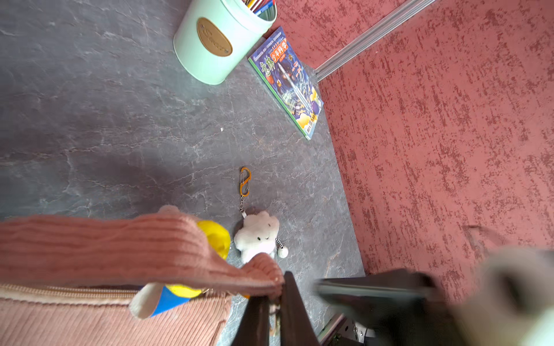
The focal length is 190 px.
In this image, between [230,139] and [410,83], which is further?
[410,83]

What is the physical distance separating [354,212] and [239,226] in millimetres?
515

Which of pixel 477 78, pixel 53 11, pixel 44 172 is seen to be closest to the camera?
pixel 44 172

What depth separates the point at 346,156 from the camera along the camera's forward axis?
0.732 meters

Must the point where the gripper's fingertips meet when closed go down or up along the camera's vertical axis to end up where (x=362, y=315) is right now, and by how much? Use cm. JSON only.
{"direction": "down", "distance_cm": 6.2}

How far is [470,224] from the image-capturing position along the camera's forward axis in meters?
0.508

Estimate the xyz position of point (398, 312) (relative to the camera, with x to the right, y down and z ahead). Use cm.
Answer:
(9.7, 10.4, 15.3)

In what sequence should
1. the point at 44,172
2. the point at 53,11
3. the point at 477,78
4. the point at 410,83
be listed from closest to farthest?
the point at 44,172 < the point at 53,11 < the point at 477,78 < the point at 410,83

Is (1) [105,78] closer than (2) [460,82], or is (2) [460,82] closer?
(1) [105,78]

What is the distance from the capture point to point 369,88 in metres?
0.672

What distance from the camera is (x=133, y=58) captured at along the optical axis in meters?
0.288

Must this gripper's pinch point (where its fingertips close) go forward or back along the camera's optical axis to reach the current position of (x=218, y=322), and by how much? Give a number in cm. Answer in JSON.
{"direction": "forward", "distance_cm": 14.2}

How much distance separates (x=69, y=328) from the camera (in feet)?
0.551

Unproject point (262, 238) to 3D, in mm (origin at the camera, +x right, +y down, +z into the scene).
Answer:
(-21, 105, 326)

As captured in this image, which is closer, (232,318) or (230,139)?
(232,318)

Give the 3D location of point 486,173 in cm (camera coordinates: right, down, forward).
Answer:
(53.0, 0.5, 48.7)

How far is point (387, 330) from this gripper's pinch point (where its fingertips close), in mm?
139

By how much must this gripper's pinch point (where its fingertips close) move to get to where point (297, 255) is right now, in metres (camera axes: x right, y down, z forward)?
(0.049, 0.125, 0.338)

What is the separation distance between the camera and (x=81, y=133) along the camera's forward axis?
22.8cm

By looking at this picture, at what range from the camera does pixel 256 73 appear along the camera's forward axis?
48.8 cm

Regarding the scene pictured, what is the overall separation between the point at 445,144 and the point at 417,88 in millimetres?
174

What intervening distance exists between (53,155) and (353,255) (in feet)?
2.245

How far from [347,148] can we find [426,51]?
34.1 centimetres

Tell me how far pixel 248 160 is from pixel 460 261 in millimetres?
620

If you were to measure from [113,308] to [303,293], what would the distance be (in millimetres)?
340

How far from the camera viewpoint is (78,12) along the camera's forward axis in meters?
0.254

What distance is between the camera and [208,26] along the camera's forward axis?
0.921 ft
